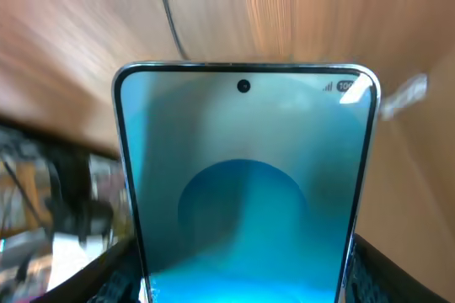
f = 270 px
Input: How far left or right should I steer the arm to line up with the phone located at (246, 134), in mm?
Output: right: 1 millimetre
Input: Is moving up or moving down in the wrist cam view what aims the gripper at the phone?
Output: up
